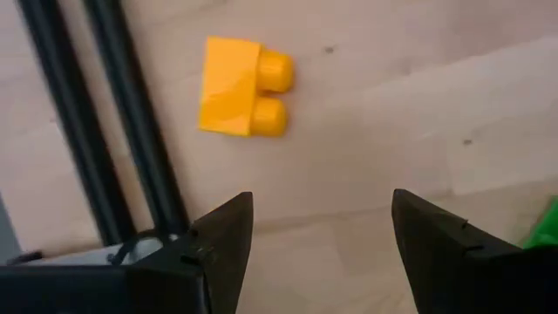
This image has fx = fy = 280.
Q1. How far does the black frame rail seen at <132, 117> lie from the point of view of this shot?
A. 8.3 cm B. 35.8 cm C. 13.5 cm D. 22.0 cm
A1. D.

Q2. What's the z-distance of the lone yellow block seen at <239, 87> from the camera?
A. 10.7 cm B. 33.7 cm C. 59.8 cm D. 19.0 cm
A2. D.

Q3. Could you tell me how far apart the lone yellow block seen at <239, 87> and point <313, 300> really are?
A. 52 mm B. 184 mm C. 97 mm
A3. B.

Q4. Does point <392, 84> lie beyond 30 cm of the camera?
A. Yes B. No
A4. B.

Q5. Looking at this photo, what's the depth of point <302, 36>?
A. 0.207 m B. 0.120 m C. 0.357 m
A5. A.

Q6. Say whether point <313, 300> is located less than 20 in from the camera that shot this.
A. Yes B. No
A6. A.

